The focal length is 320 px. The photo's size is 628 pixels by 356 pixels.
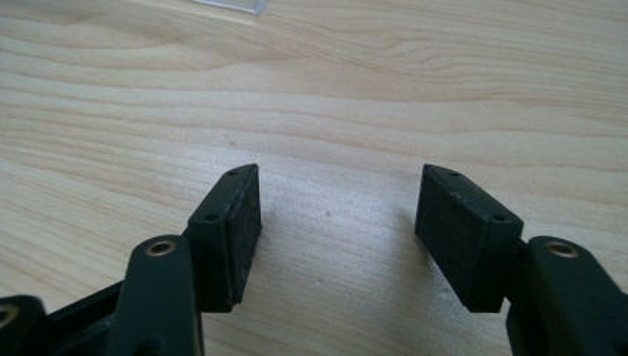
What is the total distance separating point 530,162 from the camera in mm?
131

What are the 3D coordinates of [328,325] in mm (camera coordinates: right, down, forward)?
(5, 47, 102)

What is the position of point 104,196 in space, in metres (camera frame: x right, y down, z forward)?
(-0.079, 0.007, 0.121)

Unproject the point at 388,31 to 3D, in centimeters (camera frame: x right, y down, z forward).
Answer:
(3.8, -7.4, 16.3)

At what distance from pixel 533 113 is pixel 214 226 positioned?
14.6cm

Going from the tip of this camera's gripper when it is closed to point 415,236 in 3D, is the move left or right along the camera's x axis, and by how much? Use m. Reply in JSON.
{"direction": "right", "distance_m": 0.028}

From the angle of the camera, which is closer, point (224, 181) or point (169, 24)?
point (224, 181)

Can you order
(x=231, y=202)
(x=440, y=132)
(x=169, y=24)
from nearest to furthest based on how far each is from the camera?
(x=231, y=202)
(x=440, y=132)
(x=169, y=24)

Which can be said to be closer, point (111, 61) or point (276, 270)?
point (276, 270)

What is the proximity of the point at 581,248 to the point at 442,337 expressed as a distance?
5.4cm

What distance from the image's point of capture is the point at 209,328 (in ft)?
0.332

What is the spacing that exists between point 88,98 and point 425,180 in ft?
0.475

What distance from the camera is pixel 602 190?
12.6 cm

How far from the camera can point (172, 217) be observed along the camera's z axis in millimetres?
118

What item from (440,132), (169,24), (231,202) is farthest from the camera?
(169,24)

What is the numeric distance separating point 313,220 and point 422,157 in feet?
0.170

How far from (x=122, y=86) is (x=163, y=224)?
0.072 metres

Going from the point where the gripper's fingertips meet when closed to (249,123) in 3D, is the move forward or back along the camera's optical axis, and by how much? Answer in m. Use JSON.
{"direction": "forward", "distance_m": 0.024}

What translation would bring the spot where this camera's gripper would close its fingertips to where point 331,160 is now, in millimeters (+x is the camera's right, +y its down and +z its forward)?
(-2, -13, 17)

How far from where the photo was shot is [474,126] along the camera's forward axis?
0.138 meters

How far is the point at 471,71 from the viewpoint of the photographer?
15.2 cm

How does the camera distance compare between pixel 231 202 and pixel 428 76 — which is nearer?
pixel 231 202

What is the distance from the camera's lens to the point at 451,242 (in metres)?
0.080

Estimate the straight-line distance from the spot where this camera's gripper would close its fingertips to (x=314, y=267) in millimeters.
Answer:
26

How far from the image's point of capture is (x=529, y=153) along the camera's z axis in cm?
13.3

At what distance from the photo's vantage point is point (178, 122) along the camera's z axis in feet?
0.447
